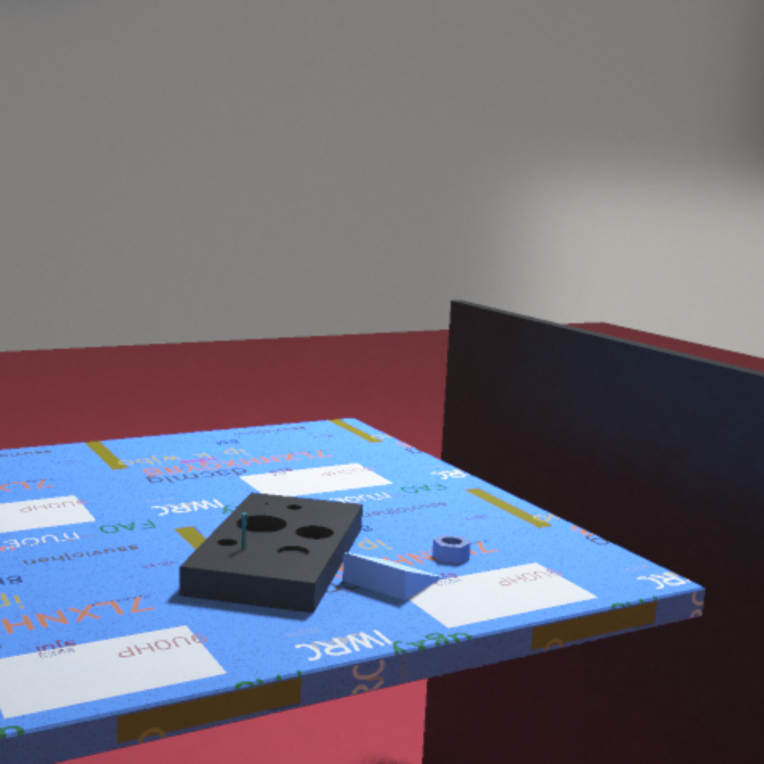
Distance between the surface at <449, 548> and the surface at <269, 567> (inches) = 7.7
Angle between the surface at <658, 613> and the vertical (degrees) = 0
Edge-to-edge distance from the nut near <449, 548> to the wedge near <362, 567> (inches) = 1.2
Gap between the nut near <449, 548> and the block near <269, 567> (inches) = 3.2
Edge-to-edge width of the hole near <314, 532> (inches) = 1.5
